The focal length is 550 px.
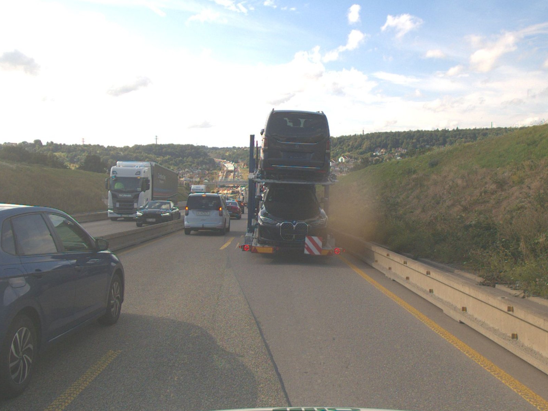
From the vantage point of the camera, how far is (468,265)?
1268 cm

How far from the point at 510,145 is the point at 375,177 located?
27.1 m

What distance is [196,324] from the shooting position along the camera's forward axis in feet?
23.1

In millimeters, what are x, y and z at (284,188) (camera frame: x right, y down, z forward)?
(291, -446, 15498)

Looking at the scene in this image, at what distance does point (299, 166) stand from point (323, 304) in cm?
620

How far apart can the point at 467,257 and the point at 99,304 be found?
10.3 m

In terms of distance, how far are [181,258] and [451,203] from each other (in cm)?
1747

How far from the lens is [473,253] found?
479 inches

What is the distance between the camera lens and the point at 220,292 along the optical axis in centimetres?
945

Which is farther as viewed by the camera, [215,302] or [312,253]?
[312,253]

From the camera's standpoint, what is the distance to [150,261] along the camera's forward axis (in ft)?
47.0

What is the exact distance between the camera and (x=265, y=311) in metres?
7.97

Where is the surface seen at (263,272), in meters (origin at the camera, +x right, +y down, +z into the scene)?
(-0.24, 1.41, 12.12)

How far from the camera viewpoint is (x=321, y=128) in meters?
14.1

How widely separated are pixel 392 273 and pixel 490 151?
26986 millimetres

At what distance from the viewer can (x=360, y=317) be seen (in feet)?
24.9

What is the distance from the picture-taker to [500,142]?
36.5m

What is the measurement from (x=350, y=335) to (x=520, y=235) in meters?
7.57

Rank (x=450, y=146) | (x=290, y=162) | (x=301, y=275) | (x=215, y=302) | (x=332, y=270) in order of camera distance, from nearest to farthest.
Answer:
(x=215, y=302) → (x=301, y=275) → (x=332, y=270) → (x=290, y=162) → (x=450, y=146)

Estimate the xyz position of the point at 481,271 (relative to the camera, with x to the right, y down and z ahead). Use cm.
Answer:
(449, 136, 1187)

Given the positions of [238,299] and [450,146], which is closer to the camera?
[238,299]

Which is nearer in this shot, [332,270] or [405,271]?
[405,271]

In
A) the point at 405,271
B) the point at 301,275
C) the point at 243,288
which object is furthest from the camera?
the point at 301,275
